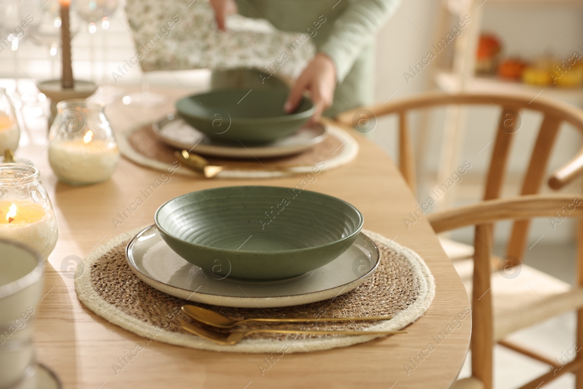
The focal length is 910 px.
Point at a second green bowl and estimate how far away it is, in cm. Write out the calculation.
Pixel: (243, 114)
Endpoints: (176, 109), (310, 116)
Apparent span = √((310 − 176)² + (116 − 109)²) = 134 px
Physical span ≈ 22.6 cm
Depth = focal length × physical span / apparent span = 910 × 22.6 / 134 = 153.5 cm
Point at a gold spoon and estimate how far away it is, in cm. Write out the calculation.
Pixel: (239, 336)
Endpoints: (181, 327), (405, 332)
Apparent span = √((405 − 181)² + (332 − 327)²) = 224 px
Physical span ≈ 20.7 cm
Depth = focal length × physical span / apparent span = 910 × 20.7 / 224 = 84.1 cm
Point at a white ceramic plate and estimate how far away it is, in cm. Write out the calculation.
Pixel: (247, 292)
Endpoints: (130, 268), (372, 275)
Apparent span = √((372 − 130)² + (275 − 268)²) = 242 px
Physical span ≈ 24.3 cm
Depth = focal length × physical span / apparent span = 910 × 24.3 / 242 = 91.4 cm
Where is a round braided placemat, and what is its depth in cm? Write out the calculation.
Pixel: (163, 309)
Endpoints: (81, 300), (428, 303)
Apparent span = √((428 − 81)² + (303 − 300)²) = 347 px
Physical span ≈ 34.3 cm
Depth = focal length × physical span / apparent span = 910 × 34.3 / 347 = 90.0 cm
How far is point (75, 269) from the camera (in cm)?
96.2
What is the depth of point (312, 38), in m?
1.943
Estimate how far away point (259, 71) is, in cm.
189.6
